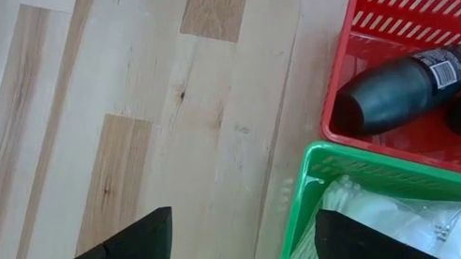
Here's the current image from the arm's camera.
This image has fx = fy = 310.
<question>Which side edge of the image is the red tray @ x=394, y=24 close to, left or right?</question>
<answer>Right.</answer>
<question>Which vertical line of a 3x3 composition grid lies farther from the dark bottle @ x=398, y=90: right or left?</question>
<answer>Left.</answer>
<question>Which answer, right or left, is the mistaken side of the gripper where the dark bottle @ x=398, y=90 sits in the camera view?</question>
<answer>Left.</answer>
